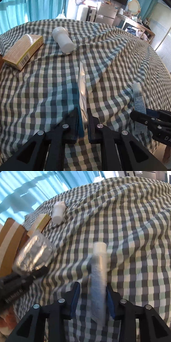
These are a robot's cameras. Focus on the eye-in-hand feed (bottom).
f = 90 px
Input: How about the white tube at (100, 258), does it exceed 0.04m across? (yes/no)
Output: no
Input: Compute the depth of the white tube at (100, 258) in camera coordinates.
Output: 4.4in, roughly.
